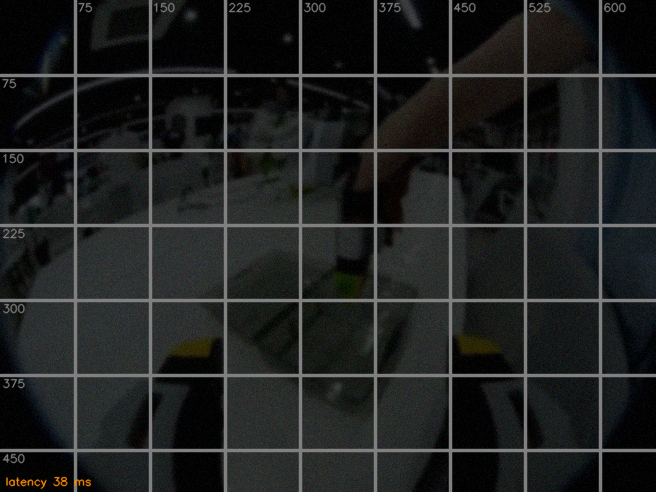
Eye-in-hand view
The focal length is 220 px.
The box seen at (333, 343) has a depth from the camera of 0.228 metres.
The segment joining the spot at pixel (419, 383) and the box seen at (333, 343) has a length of 0.107 metres.
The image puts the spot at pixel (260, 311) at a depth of 0.236 metres.
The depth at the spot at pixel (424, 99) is 0.136 metres.
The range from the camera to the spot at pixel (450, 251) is 0.427 metres.
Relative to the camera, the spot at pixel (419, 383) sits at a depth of 0.176 metres.
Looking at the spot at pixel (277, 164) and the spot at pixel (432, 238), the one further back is the spot at pixel (277, 164).
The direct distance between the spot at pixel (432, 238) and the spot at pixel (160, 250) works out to 0.662 metres.
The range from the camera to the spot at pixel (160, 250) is 0.399 metres.
